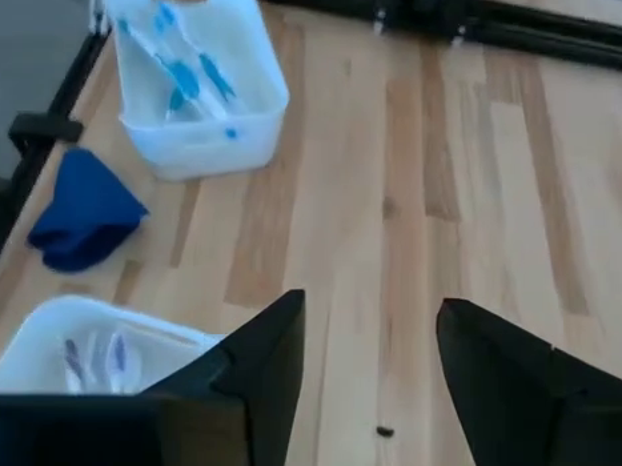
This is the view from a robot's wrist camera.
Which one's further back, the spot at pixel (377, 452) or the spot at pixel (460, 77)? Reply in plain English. The spot at pixel (460, 77), by depth.
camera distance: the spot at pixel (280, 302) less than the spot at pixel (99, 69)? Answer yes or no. yes
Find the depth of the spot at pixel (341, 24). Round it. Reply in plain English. Roughly 55 cm.
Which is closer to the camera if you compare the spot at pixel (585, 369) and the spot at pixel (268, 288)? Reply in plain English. The spot at pixel (585, 369) is nearer the lens.
